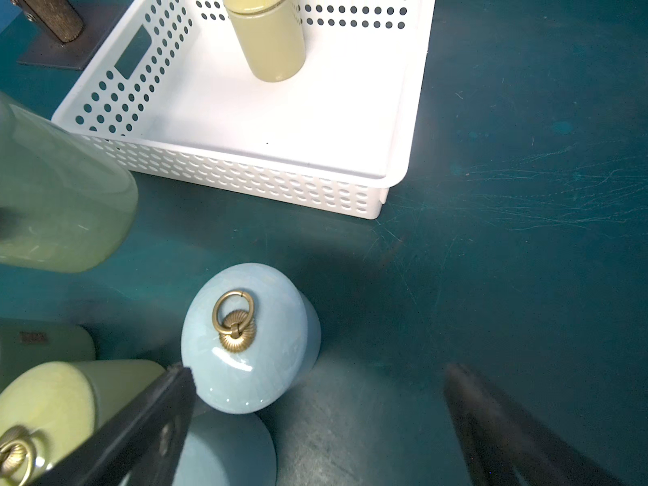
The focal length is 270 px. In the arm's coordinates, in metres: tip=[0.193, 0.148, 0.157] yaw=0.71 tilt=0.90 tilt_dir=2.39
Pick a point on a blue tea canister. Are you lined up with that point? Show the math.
Blue tea canister: at (250, 329)
Where the gripper would land, going straight down: (339, 374)
Gap right in the picture ≈ -0.046 m
Gap up in the picture ≈ 0.024 m
Picture right, in the arm's axes = (cos(yaw), sin(yaw)) = (cos(0.71), sin(0.71)) = (0.758, 0.652)
Picture up, in the arm's axes = (-sin(yaw), cos(yaw)) = (-0.652, 0.758)
Move = gap right × picture right + gap up × picture up = -0.046 × (0.758, 0.652) + 0.024 × (-0.652, 0.758) = (-0.051, -0.012) m
New position = tip + move = (0.193, 0.148) + (-0.051, -0.012) = (0.142, 0.136) m
Distance to move = √((-0.051)² + (-0.012)²) = 0.052 m
Lined up (within 0.02 m)? 0.052 ≥ 0.02, so no
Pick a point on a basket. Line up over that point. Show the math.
Basket: at (307, 140)
Where the gripper would land, going straight down: (339, 374)
Gap right in the picture ≈ -0.030 m
Gap up in the picture ≈ 0.233 m
Picture right, in the arm's axes = (cos(yaw), sin(yaw)) = (cos(0.71), sin(0.71)) = (0.758, 0.652)
Picture up, in the arm's axes = (-sin(yaw), cos(yaw)) = (-0.652, 0.758)
Move = gap right × picture right + gap up × picture up = -0.030 × (0.758, 0.652) + 0.233 × (-0.652, 0.758) = (-0.175, 0.157) m
New position = tip + move = (0.193, 0.148) + (-0.175, 0.157) = (0.018, 0.305) m
Distance to move = √((-0.175)² + 0.157²) = 0.235 m
Already lined up (within 0.02 m)? 0.235 ≥ 0.02, so no
